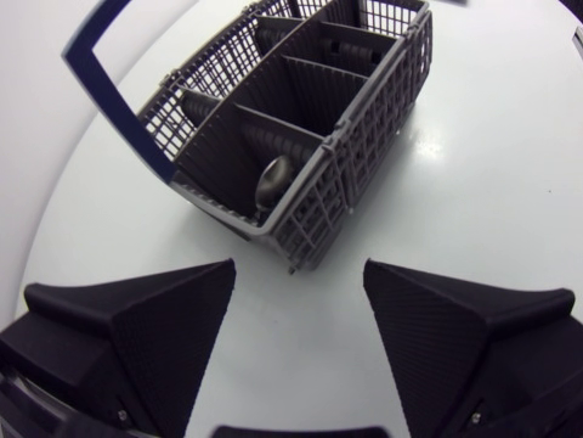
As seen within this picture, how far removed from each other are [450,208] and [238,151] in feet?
0.584

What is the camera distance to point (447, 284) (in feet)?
0.208

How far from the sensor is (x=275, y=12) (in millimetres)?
219

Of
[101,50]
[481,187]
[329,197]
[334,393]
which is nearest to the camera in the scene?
[329,197]

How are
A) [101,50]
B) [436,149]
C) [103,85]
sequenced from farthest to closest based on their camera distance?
[101,50], [436,149], [103,85]

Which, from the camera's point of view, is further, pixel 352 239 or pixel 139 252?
pixel 139 252

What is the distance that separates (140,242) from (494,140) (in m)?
0.397

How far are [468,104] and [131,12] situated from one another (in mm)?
663

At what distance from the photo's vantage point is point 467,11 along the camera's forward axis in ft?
0.950

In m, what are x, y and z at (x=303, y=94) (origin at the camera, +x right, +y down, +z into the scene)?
(0.008, -0.092, 0.190)

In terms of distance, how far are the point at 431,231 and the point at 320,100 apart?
138 mm

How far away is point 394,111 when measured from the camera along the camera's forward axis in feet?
0.584

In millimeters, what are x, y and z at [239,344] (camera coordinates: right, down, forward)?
(-44, 108, 215)

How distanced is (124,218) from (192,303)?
0.296m

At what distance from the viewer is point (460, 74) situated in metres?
0.251

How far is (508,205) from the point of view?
0.192 metres

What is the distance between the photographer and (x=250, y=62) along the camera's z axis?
0.765 feet

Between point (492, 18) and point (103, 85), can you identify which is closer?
point (103, 85)

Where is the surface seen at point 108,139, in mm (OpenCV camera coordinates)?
(-311, -128, 377)

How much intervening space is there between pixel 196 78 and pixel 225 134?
0.080m

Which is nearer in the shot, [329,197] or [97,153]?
[329,197]

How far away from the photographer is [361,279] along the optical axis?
0.210m

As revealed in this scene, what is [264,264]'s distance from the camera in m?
0.235
